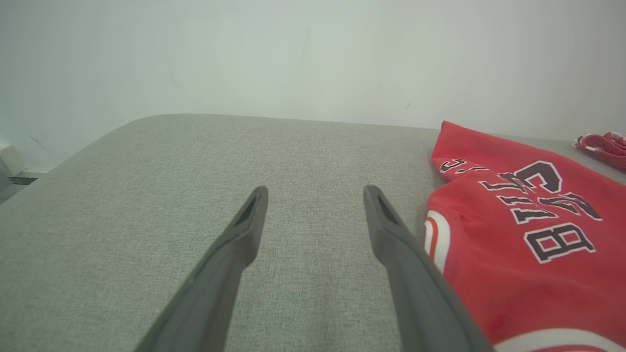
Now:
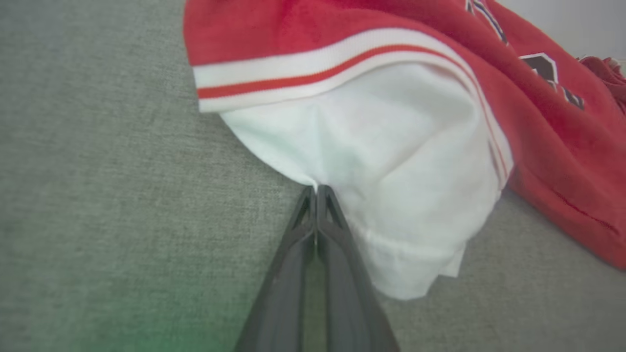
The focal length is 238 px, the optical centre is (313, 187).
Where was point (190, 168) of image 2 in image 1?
[296, 302]
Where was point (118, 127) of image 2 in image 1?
[257, 281]
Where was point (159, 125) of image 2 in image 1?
[277, 277]
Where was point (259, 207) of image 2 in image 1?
[337, 323]
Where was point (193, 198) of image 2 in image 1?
[301, 321]
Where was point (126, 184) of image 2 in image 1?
[266, 316]
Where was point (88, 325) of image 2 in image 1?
out of view
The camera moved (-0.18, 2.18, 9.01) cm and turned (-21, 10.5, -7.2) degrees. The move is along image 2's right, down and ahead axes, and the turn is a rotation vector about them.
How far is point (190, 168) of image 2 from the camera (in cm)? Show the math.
Same point in image 1: (296, 302)
Lens distortion: small
Without the rotation = (296, 302) rotated by (21, -10.5, 7.2) degrees = (246, 204)
Parallax in x = 246 - 190 = 56 px
Pixels from centre = 246 - 313 = -67 px
Depth = (focal length * move right - pixels from centre * move ahead) / parallax = (238 * (-0.18) - (-67) * 9.01) / 56 = (-42.84 - (-603.67)) / 56 = 560.83 / 56 = 10.0 cm
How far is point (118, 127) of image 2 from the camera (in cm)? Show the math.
Same point in image 1: (257, 281)
Lens distortion: too large to triangulate
Depth by eye ~ 9.5 cm
